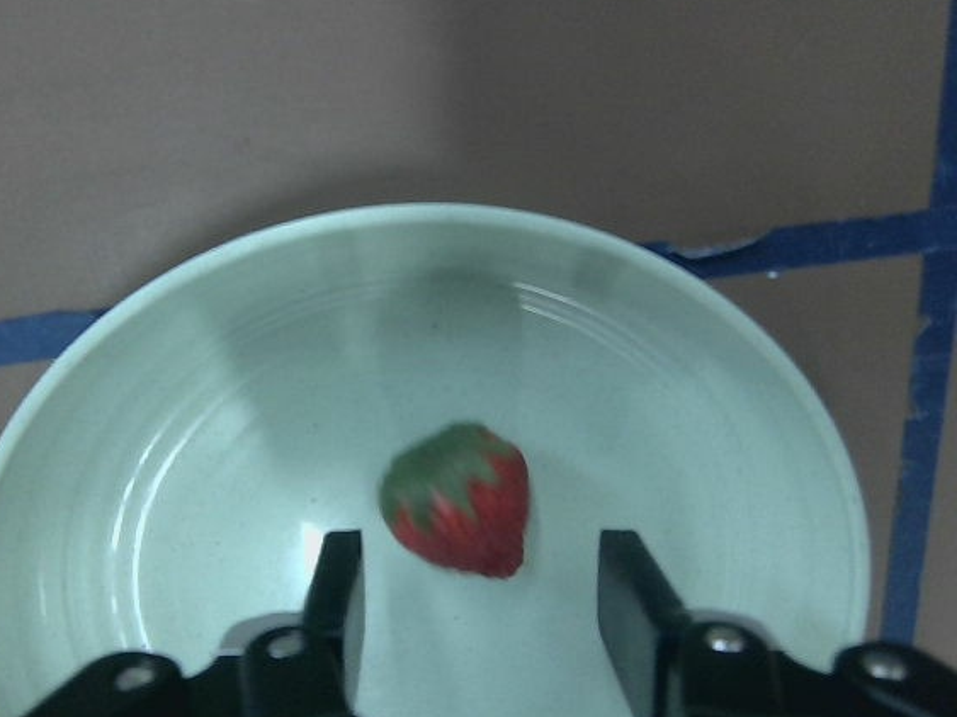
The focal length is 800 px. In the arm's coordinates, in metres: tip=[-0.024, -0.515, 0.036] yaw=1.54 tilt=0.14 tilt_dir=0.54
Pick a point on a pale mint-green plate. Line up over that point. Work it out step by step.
Pale mint-green plate: at (226, 420)
Where the gripper would land: (475, 535)
Offset right in the picture ~ -0.053 m
Offset up in the picture ~ 0.025 m
Picture right, in the arm's axes = (cos(yaw), sin(yaw)) = (cos(1.54), sin(1.54)) = (0.031, 1.000)
Picture up, in the arm's axes = (-sin(yaw), cos(yaw)) = (-1.000, 0.031)
Move = offset right * picture right + offset up * picture up = -0.053 * (0.031, 1.000) + 0.025 * (-1.000, 0.031) = (-0.027, -0.052) m
New position = tip + move = (-0.024, -0.515) + (-0.027, -0.052) = (-0.051, -0.567) m
Distance to move = sqrt((-0.027)**2 + (-0.052)**2) = 0.059 m
Lined up already (within 0.02 m)? 0.059 >= 0.02, so no
